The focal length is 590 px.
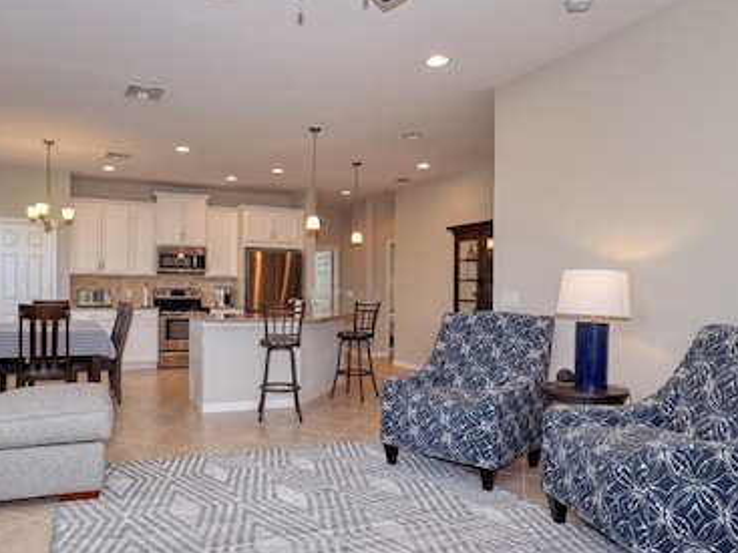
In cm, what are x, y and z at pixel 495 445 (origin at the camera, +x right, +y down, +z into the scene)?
(68, 95, 342)

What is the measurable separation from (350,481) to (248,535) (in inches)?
38.7

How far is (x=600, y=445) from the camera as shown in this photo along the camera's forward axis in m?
2.67

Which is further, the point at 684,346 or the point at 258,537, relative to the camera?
the point at 684,346

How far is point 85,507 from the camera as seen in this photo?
9.07 ft

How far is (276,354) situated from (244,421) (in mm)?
859

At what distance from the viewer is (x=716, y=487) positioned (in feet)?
7.88

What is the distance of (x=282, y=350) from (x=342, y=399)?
3.43 ft

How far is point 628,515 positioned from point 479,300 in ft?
15.4

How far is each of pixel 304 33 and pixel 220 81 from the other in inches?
41.0

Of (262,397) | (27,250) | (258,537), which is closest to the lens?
(258,537)

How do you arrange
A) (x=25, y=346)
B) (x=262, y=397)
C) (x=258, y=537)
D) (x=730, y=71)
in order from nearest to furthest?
(x=258, y=537), (x=730, y=71), (x=25, y=346), (x=262, y=397)

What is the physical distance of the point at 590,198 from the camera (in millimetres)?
4178

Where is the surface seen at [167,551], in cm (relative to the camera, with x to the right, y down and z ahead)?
(-87, 119, 237)

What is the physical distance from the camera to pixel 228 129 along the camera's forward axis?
575 cm

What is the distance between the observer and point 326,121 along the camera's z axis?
5612 millimetres

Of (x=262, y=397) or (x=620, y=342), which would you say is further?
(x=262, y=397)

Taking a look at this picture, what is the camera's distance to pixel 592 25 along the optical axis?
3877mm

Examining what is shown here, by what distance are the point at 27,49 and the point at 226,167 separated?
3.87 metres

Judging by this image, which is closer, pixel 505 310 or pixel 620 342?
pixel 620 342

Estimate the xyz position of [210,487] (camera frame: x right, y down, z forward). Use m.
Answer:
(-0.92, 1.21, 3.21)

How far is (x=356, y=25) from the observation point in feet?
11.9

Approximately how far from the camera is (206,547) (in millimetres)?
2447
